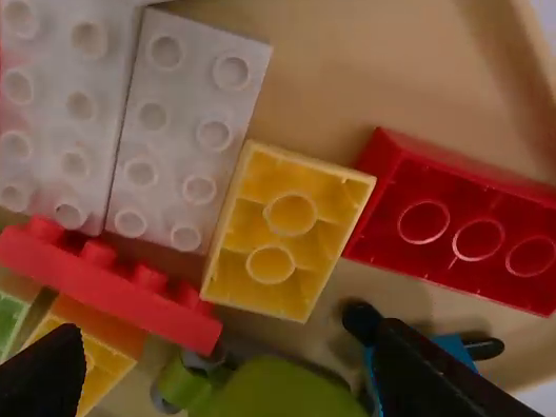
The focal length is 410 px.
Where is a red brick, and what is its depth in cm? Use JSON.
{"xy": [468, 224], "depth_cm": 10.4}
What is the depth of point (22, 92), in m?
0.10
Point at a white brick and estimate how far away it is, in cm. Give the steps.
Position in the image: (189, 135)
Opposite edges: (151, 241), (209, 27)
Size in the image = √((209 − 151)² + (241 − 27)²) = 222 px
True size ≈ 6.1 cm
Distance from the camera = focal length × true size / size in the image = 410 × 6.1 / 222 = 11.3 cm
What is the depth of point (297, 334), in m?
0.15
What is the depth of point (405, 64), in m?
0.11
